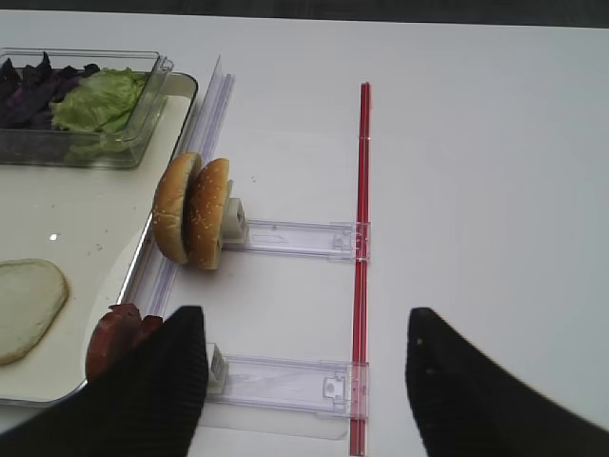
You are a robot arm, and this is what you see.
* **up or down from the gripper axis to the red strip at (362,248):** Down.
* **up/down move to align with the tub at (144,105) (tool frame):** 0.2 cm up.
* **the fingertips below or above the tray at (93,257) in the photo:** Below.
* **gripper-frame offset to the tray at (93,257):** 18.2 cm to the left; 10.8 cm down; 26.2 cm forward.
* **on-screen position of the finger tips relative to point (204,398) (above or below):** Above.
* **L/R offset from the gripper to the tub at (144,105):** 16.4 cm to the left.
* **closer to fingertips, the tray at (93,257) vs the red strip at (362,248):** The red strip.
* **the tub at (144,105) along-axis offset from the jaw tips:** 38.6 cm.
